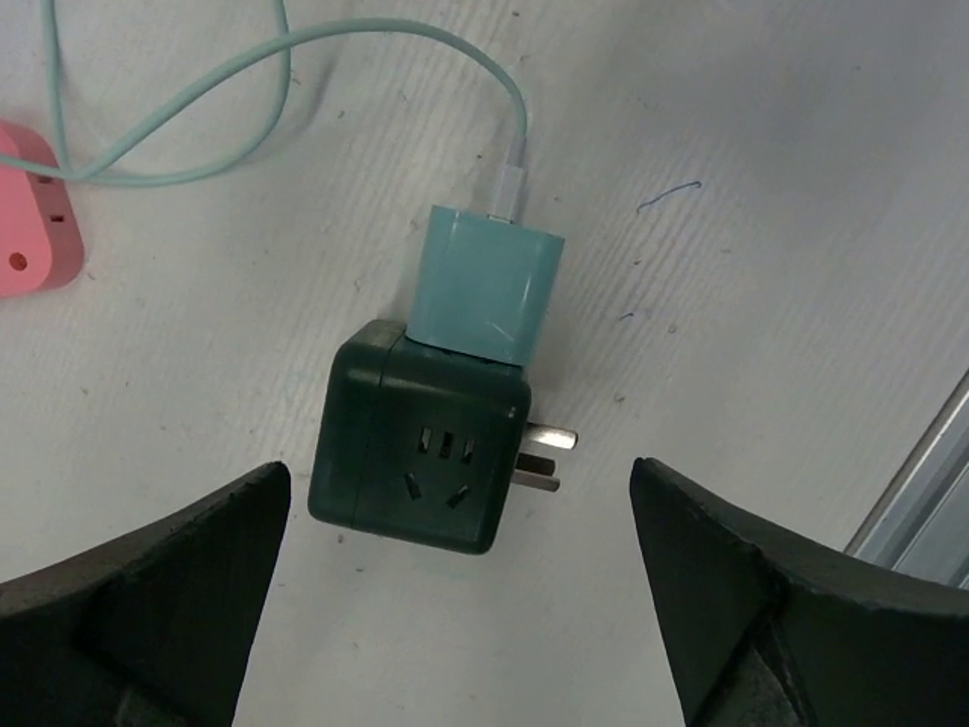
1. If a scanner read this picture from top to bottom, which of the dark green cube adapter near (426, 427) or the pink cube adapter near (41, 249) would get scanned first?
the pink cube adapter
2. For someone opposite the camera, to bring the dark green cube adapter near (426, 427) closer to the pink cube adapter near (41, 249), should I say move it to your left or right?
right
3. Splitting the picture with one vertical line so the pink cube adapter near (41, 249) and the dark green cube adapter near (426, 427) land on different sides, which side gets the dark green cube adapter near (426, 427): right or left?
right
